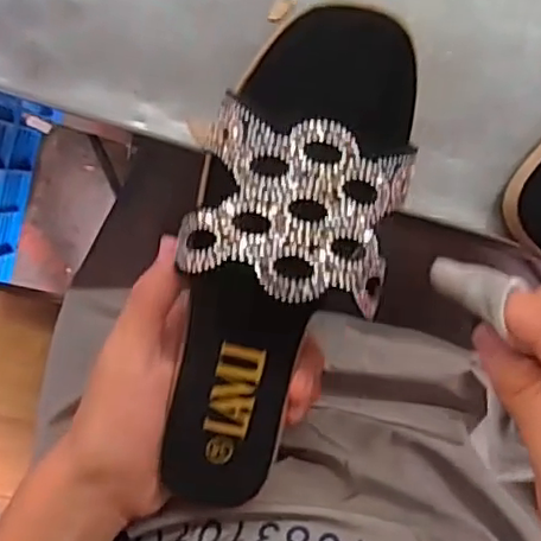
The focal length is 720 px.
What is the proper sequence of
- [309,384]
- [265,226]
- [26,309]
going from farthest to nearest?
[26,309] > [309,384] > [265,226]

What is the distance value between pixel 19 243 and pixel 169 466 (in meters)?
0.813

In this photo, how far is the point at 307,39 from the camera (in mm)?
309

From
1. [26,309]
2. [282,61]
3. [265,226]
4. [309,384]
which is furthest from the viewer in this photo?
[26,309]

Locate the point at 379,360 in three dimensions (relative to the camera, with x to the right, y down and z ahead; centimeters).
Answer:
(6.3, 5.2, 41.8)

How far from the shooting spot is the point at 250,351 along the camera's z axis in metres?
0.336

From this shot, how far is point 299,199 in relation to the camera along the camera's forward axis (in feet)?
0.925

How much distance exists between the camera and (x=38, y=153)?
1.040 m

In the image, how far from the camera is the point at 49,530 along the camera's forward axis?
337 millimetres

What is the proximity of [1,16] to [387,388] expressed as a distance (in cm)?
33.5

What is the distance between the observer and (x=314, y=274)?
0.920 ft

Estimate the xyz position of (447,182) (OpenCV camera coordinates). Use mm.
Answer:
(84, -42, 336)

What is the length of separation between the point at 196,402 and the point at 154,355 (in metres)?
0.031

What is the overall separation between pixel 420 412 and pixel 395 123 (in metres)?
0.198

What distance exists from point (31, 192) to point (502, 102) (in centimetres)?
85.9

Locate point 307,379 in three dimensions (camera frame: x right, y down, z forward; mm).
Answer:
(18, 53, 350)

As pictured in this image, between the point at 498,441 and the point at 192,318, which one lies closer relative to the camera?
the point at 498,441

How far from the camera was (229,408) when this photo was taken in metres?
0.341

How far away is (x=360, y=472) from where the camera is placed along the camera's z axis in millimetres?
392

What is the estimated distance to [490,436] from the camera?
304 mm

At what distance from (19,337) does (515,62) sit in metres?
0.420

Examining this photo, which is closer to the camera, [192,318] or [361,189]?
[361,189]

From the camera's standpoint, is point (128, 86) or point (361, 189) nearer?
point (361, 189)
